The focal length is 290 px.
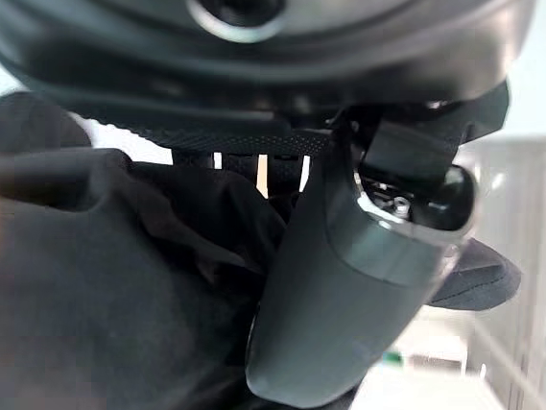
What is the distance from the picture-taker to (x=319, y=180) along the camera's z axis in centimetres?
6.3

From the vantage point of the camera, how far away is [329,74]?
0.167ft

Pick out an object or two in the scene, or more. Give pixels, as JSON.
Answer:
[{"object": "black cloth", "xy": [97, 294]}]

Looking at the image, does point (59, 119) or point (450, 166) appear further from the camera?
point (59, 119)

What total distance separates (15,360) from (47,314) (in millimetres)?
11

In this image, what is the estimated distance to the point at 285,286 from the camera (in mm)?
72

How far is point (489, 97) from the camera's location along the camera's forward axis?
6.5cm

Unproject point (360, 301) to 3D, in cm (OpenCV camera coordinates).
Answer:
(1.9, 2.1, 6.3)

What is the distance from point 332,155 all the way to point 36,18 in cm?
5.3

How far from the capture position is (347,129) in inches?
2.43

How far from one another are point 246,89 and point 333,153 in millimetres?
21

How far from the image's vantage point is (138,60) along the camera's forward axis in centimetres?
5.0

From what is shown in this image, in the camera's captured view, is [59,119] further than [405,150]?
Yes

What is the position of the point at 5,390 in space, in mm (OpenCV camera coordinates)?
(-61, 43, 65)

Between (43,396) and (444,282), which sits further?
(444,282)

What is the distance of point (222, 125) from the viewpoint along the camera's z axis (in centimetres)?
6.7

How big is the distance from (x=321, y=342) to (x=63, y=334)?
0.07m

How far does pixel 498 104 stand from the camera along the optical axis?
0.07 meters
